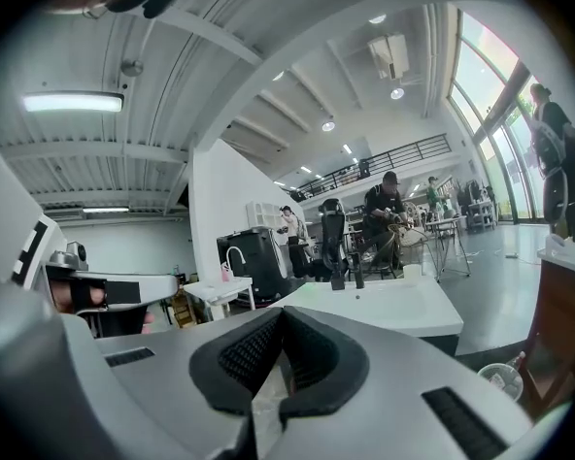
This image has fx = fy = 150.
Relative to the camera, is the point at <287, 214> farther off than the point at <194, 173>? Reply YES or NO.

YES

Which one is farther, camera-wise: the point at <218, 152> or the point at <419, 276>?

point at <218, 152>

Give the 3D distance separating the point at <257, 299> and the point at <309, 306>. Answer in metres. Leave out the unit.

1.32

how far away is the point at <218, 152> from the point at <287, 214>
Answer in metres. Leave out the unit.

2.22

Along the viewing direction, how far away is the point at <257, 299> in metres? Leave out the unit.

1.70

